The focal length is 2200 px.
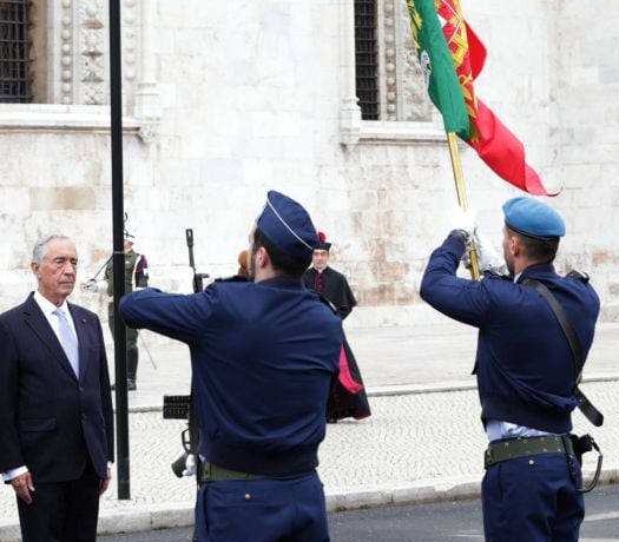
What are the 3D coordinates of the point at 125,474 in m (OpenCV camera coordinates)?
(-1.18, 1.30, 14.06)

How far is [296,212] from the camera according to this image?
677 centimetres

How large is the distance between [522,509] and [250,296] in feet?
4.09

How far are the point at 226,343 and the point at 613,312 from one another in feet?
88.7

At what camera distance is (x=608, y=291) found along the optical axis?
1315 inches

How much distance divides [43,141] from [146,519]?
14.0 m

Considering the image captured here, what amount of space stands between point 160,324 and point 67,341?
238 centimetres

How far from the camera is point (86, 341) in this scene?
9.19 meters

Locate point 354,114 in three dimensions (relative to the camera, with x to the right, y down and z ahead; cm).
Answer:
(62, -218, 3064)

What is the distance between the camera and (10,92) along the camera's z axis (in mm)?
28303

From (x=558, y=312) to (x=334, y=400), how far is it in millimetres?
10905

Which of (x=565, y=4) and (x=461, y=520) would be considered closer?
(x=461, y=520)

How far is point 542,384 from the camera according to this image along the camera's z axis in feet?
24.3

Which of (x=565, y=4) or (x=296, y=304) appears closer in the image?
(x=296, y=304)

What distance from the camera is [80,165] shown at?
27315mm

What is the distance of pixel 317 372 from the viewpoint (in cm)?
692

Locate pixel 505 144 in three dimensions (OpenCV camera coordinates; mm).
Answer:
(930, -603, 10449)

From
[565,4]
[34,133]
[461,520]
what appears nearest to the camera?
[461,520]

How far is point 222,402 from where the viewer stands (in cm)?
685

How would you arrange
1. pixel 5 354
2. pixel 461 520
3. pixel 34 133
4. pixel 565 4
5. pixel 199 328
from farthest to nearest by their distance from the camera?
1. pixel 565 4
2. pixel 34 133
3. pixel 461 520
4. pixel 5 354
5. pixel 199 328

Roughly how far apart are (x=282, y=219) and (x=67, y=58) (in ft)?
71.6

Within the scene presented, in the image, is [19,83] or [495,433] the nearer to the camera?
[495,433]

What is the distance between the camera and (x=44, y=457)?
8.99 meters
